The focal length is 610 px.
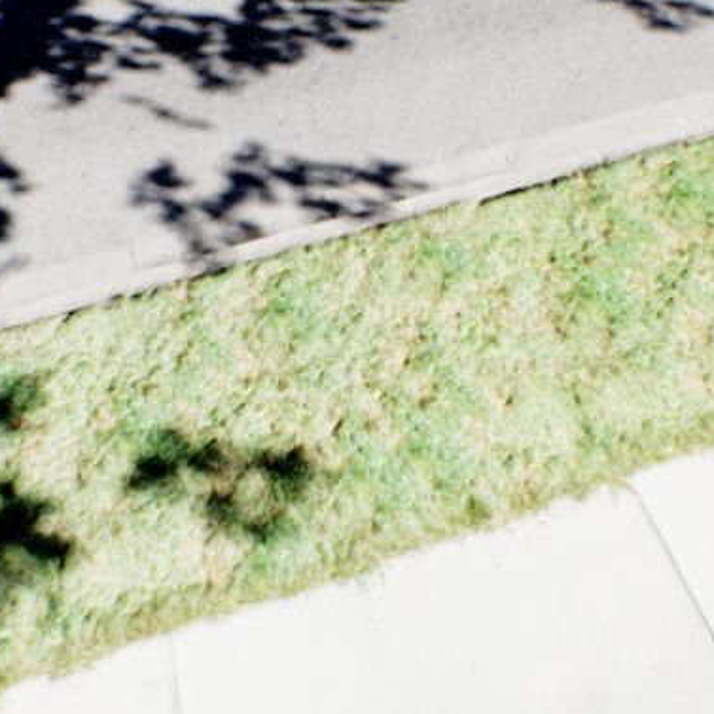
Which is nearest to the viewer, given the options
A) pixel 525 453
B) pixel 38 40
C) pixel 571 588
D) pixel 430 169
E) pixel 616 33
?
pixel 571 588

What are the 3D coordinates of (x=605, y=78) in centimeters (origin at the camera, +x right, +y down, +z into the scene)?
(194, -219, 454)

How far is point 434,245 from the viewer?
3741 millimetres

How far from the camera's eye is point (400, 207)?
12.8ft

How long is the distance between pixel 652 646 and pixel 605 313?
5.49ft

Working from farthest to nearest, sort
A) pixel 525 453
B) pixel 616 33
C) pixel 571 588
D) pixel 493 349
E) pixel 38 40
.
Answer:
pixel 38 40 > pixel 616 33 > pixel 493 349 > pixel 525 453 > pixel 571 588

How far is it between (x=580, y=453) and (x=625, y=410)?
14.0 inches

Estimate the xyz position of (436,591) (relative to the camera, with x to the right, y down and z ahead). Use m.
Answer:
(0.36, 1.04, 2.81)

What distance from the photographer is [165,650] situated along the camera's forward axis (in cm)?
279

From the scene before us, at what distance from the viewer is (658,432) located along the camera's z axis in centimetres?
306

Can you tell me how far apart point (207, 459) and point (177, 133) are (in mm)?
2721

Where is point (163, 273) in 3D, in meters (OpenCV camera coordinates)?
(-1.20, -0.54, 3.79)

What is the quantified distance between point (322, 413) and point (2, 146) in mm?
3507

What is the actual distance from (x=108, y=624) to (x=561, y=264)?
9.94ft

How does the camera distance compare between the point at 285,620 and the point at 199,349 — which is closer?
the point at 285,620

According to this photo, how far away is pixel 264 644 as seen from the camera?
2766 millimetres

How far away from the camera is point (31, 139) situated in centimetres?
467

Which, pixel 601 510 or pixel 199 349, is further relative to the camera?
pixel 199 349

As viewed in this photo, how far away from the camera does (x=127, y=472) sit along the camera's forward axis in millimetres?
3188

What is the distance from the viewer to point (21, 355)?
358 centimetres

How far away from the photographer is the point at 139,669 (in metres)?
2.76

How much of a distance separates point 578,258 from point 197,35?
153 inches

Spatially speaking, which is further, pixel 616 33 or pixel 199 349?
pixel 616 33
